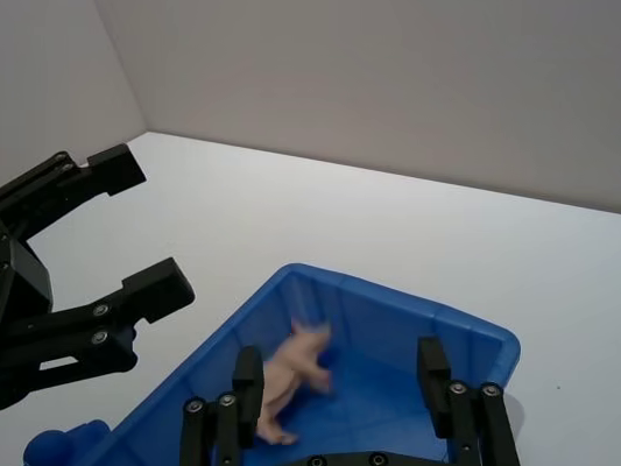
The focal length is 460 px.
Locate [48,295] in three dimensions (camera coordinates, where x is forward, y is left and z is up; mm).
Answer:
(177, 100, -24)

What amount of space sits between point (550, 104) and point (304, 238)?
0.272 metres

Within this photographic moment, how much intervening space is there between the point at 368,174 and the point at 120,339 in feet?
1.533

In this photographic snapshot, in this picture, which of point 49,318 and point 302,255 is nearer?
point 49,318

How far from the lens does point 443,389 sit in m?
0.149

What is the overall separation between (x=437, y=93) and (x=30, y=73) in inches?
24.04

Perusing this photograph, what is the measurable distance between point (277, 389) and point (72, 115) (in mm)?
658

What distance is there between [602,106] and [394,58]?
20.6cm

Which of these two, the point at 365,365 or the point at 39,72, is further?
the point at 39,72

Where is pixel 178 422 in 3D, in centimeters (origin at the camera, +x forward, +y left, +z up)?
(29.0, 8.3, -12.0)

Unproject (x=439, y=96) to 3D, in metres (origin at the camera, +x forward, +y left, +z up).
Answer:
(0.478, -0.136, 0.144)

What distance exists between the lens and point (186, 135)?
810mm

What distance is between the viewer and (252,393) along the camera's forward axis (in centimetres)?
15.6

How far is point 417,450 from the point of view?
28.4 centimetres

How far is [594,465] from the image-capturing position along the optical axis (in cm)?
25.7

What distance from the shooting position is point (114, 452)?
0.845 ft

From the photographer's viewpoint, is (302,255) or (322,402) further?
(302,255)

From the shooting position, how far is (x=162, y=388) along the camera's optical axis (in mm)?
279

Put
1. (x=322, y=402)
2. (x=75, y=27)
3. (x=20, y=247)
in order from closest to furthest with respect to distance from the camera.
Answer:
(x=20, y=247)
(x=322, y=402)
(x=75, y=27)

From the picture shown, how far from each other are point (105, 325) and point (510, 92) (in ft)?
1.362

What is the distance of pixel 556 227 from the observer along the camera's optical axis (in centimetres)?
42.5

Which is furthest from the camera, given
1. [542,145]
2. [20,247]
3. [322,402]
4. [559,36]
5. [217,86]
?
[217,86]

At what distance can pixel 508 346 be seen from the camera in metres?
0.250
